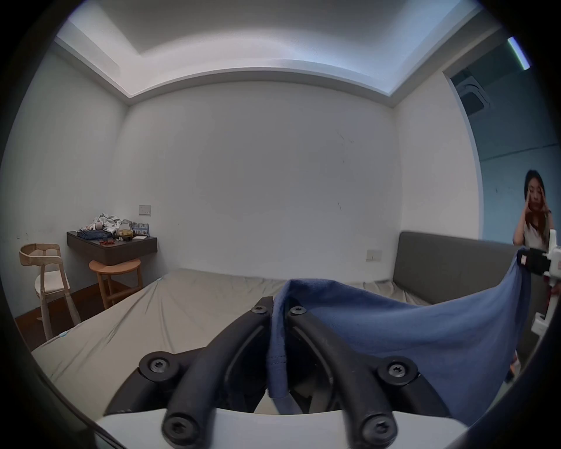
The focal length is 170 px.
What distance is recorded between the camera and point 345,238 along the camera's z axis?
1.32m

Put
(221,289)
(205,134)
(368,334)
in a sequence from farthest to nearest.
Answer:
(205,134), (221,289), (368,334)

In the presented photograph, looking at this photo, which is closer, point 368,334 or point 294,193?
point 368,334

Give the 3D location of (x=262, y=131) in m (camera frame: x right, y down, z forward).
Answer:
(-0.153, -0.795, 1.261)

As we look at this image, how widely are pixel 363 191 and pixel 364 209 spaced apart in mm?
158

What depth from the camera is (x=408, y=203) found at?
4.044 feet

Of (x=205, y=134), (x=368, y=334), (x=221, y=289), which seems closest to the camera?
(x=368, y=334)

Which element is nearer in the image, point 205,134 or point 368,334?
point 368,334

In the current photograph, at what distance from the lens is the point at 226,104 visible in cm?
123.3

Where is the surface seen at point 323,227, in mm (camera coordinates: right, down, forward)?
(340, 15, 1315)

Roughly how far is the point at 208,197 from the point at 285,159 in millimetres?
703

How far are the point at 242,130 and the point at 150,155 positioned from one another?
0.98 m

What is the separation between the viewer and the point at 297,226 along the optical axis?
4.294 feet

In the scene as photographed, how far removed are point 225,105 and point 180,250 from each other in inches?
54.42

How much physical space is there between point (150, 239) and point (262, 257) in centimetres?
103.6

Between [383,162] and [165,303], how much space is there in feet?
6.55

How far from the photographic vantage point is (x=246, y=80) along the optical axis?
1.22 m

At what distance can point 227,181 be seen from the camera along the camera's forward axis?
1274mm

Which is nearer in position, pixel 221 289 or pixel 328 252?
pixel 221 289

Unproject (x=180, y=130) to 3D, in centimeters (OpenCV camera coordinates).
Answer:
(-95.0, -89.7, 122.9)

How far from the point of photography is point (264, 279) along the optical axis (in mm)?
1293

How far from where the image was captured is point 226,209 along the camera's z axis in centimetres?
128.6

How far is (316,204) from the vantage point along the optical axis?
1306mm
